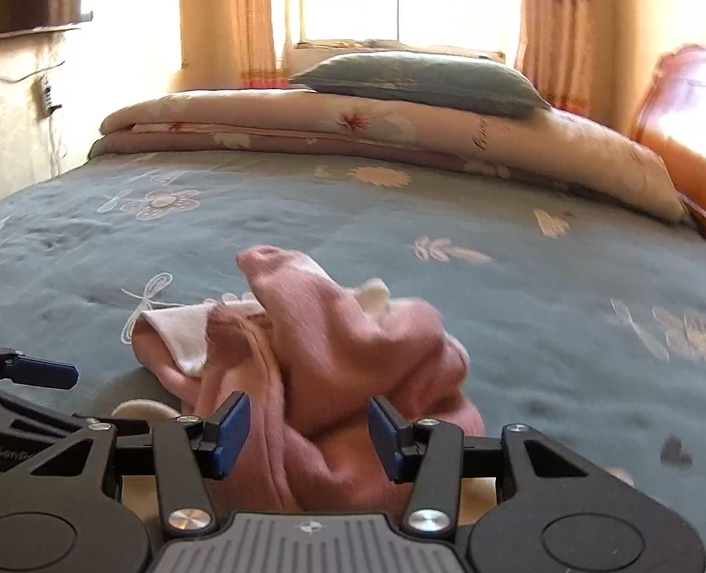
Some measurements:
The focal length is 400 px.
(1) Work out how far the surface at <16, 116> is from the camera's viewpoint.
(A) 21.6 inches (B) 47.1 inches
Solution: B
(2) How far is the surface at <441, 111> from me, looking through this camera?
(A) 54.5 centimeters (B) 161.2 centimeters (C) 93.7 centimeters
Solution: C
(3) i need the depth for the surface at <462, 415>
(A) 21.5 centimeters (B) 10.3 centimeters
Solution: A
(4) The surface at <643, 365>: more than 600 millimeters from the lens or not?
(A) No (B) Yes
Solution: A
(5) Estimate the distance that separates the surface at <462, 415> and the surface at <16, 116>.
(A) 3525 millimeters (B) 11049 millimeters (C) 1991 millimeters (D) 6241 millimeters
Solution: C
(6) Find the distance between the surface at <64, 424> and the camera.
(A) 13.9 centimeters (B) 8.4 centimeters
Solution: A
